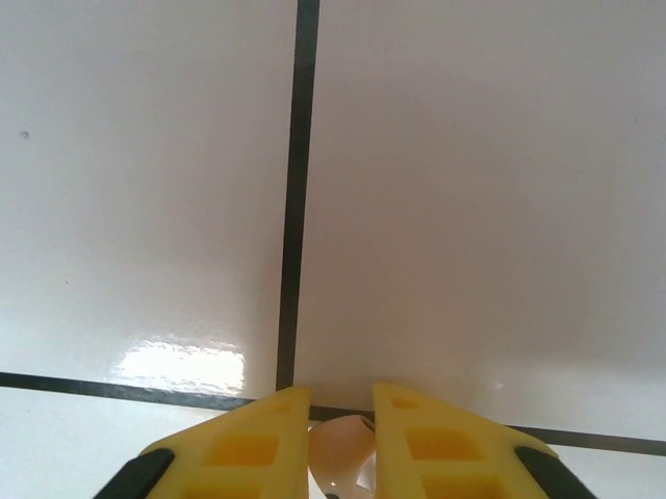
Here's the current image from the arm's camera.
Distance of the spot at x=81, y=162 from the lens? Approximately 3.2in.
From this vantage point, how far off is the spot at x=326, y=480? Approximately 3.4in.
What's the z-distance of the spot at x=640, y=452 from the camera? Approximately 3.7in.
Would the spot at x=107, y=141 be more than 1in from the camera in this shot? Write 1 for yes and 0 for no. 1
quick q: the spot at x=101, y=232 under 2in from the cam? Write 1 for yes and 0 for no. 0
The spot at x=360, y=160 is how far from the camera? Approximately 3.1in.
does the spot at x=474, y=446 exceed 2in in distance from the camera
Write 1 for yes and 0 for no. 1
